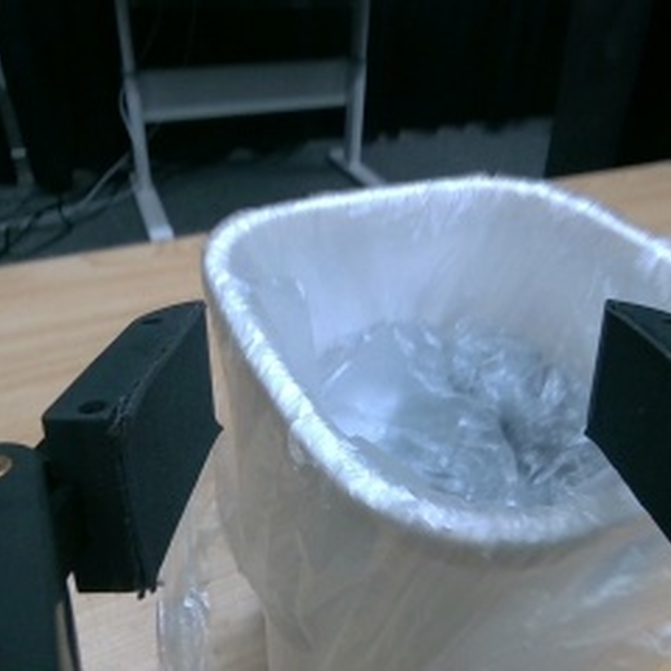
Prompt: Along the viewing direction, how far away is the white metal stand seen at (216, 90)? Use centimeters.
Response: 195.3 centimetres

